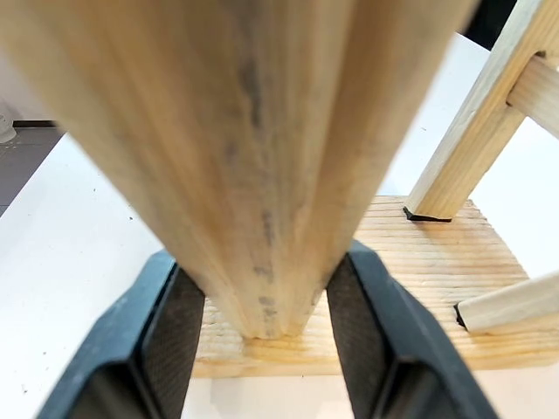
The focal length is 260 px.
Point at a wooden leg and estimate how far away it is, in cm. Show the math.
Location: (486, 122)
Opposite edges: (465, 100), (516, 128)
Apparent span = sqrt((516 - 465)^2 + (128 - 100)^2) = 58 px
True span ≈ 3.1 cm
Distance = focal length * true span / apparent span = 260 * 3.1 / 58 = 13.9 cm
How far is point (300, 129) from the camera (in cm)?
4.1
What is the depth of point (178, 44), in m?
0.032
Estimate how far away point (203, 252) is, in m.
0.062
